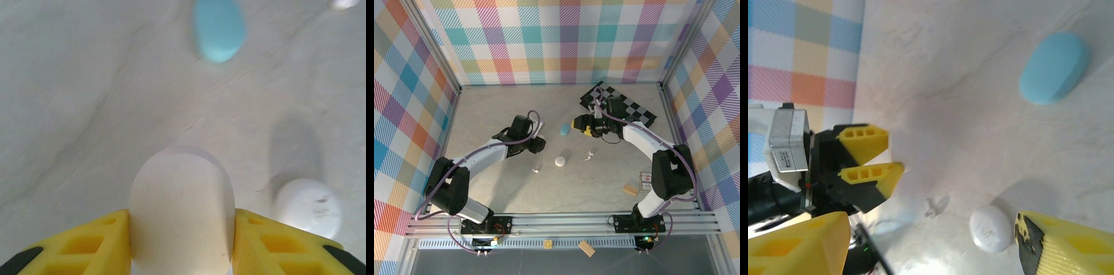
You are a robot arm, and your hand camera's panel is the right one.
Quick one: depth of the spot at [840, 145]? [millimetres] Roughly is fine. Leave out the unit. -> 250
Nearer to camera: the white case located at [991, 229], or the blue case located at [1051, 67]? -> blue case
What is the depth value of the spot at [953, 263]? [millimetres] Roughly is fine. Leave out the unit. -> 308
